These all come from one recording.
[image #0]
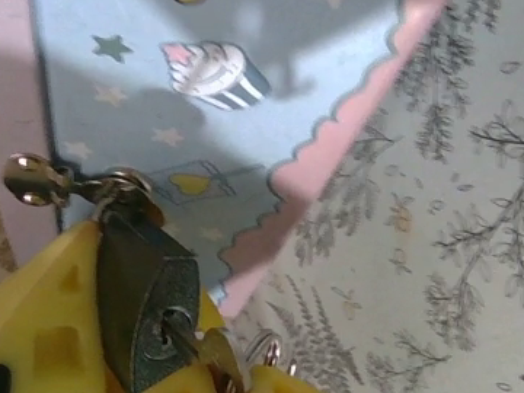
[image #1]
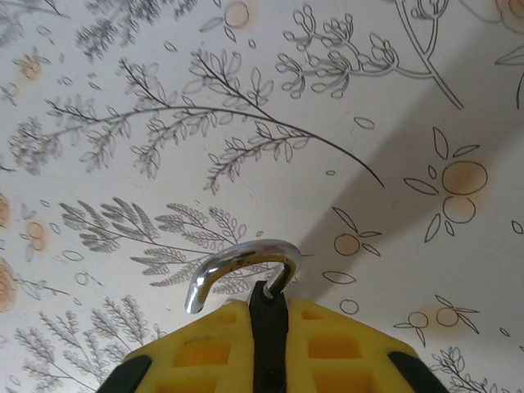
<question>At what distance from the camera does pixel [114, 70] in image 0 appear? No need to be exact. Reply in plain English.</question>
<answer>Close to 10 cm.</answer>
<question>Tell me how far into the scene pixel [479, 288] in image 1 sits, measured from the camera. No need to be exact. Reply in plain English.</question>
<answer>10 cm from the camera.</answer>
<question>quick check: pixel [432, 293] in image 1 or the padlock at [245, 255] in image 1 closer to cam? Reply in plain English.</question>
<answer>That would be the padlock at [245, 255] in image 1.</answer>
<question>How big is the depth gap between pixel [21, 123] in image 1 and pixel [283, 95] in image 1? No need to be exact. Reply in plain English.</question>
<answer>About 3 cm further away.</answer>
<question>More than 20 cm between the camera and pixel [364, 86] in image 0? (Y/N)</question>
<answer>N.</answer>
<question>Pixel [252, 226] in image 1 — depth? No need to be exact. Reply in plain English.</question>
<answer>Roughly 12 cm from the viewpoint.</answer>
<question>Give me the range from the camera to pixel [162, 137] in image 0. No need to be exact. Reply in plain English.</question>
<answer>Roughly 12 cm.</answer>
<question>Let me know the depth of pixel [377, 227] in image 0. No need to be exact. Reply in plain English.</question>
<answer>21 cm from the camera.</answer>
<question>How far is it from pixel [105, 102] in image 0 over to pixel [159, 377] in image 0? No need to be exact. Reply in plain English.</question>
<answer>About 6 cm.</answer>
